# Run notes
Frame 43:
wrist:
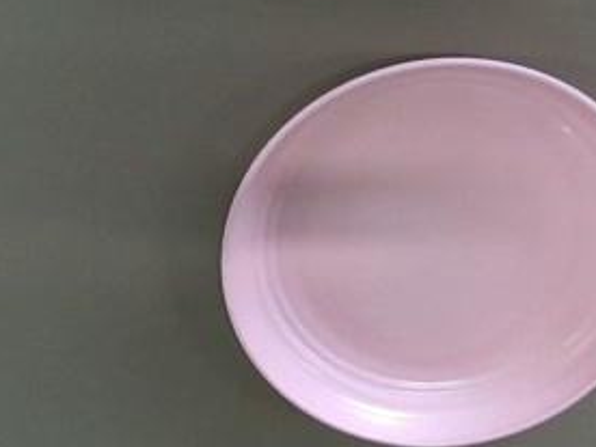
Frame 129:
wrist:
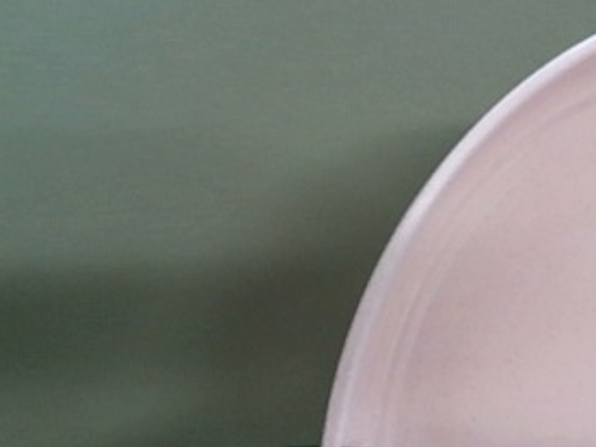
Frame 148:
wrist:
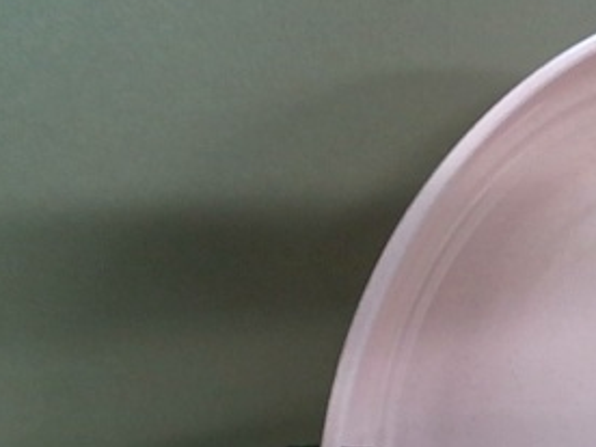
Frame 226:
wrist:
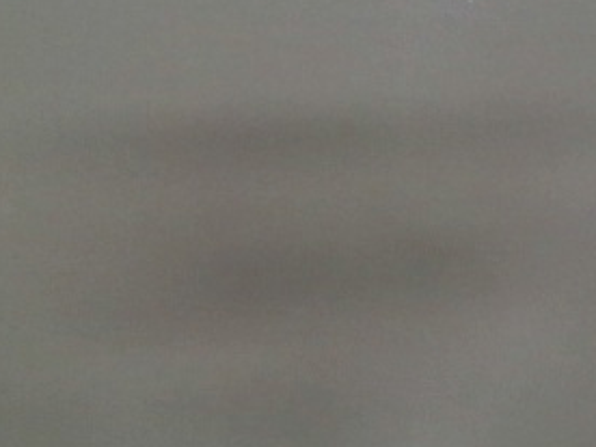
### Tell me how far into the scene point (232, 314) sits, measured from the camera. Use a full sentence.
The camera is separated from point (232, 314) by 24.1 inches.

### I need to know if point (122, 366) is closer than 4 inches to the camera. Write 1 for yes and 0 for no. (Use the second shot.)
0

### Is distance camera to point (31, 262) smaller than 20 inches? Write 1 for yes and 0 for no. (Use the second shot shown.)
1

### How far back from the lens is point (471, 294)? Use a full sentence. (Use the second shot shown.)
The distance from the camera to point (471, 294) comes out to 7.0 inches.

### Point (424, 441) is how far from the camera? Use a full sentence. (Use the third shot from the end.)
Measured from the camera, point (424, 441) is 6.9 inches away.

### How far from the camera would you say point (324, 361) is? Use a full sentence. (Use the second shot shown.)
Point (324, 361) sits 10.6 inches from the camera.

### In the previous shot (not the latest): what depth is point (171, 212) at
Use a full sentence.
The distance from the camera to point (171, 212) comes out to 8.1 inches.

